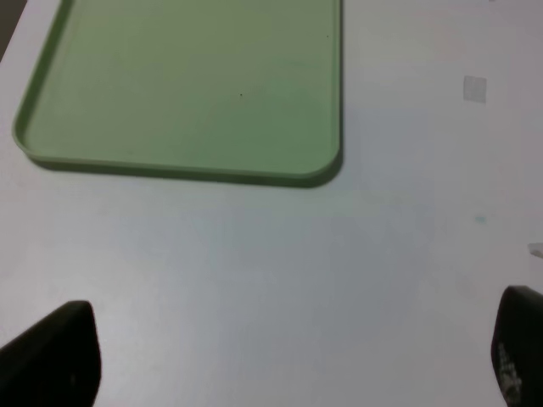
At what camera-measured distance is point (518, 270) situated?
1.262ft

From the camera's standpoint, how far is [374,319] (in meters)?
0.363

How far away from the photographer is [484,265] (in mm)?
386

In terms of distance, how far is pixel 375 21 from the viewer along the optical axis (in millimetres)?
510

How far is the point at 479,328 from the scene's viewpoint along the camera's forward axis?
0.362 m

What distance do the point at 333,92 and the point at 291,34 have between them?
0.081 m

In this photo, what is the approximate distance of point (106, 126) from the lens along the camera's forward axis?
43.5 cm

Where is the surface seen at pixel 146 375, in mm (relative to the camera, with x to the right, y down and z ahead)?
(-81, 114, 340)

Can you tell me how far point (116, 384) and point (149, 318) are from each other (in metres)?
0.046

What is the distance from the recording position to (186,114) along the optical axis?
44.3cm

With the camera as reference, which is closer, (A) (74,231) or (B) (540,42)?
(A) (74,231)

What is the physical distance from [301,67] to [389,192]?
0.146m

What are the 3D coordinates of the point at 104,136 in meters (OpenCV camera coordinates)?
(-0.137, -0.053, 0.429)

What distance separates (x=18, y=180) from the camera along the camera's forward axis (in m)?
0.411

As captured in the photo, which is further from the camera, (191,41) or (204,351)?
(191,41)

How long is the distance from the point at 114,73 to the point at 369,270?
281 mm

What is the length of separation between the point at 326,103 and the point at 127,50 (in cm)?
18.9

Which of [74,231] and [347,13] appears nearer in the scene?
[74,231]

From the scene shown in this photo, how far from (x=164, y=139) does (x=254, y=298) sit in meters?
0.156

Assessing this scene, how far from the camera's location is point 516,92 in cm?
47.0

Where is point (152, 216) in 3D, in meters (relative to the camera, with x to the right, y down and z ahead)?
(-0.091, 0.012, 0.398)
